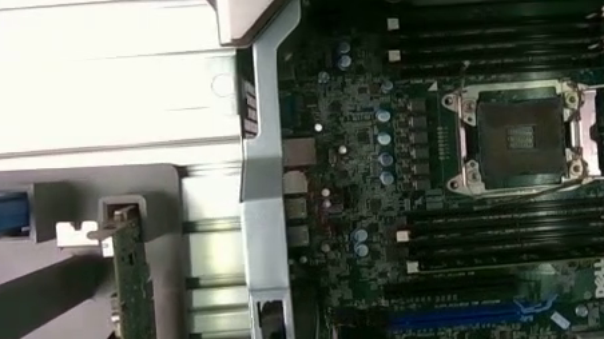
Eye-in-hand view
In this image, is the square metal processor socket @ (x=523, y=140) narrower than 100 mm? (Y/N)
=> Y.
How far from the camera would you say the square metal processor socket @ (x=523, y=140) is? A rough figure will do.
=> 351 mm.
